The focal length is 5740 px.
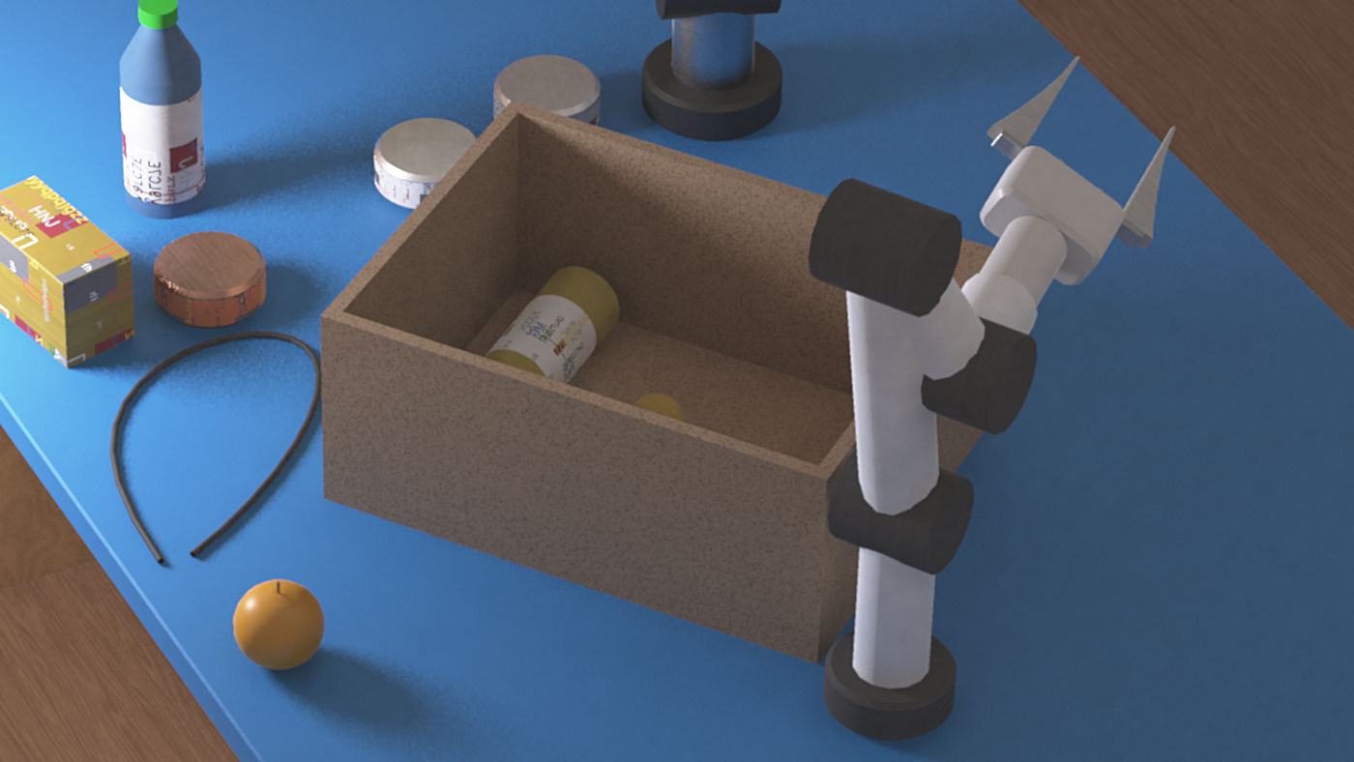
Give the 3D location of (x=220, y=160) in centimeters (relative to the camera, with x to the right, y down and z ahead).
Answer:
(-36.2, -17.5, 454.4)

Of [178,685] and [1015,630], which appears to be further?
[178,685]

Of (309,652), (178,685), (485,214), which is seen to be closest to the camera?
(309,652)

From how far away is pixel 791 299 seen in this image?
429.7cm

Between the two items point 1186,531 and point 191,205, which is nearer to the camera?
point 1186,531

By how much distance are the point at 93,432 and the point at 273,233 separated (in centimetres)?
27.8

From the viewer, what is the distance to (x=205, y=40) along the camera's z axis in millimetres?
4673

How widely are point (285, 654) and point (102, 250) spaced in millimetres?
432

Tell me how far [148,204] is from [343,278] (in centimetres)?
17.2

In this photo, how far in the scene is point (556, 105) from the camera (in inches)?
179.24

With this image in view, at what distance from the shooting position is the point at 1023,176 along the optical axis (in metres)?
3.941

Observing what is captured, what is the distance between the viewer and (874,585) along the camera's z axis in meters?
3.964

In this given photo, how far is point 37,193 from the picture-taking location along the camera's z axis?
436.9 cm

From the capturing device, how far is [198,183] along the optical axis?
176.34 inches

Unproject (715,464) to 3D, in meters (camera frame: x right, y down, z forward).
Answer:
(0.027, 0.059, 4.020)

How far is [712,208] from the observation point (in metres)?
4.281

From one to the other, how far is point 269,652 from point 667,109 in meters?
0.729
